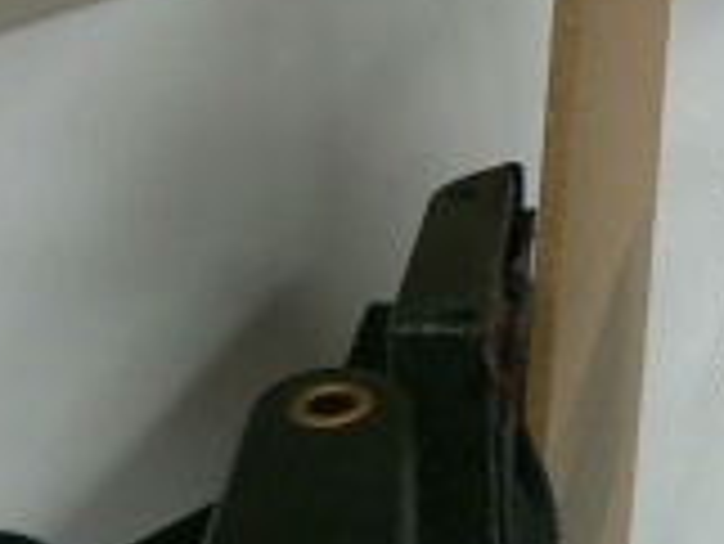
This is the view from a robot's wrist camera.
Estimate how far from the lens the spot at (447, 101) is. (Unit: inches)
7.7 inches.
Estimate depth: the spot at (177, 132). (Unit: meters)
0.192 meters.
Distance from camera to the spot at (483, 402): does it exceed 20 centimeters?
No.
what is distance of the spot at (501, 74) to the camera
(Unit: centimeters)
19.8 centimeters.
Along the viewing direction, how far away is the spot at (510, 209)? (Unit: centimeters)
9.4 centimeters.
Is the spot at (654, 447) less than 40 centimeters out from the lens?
Yes.
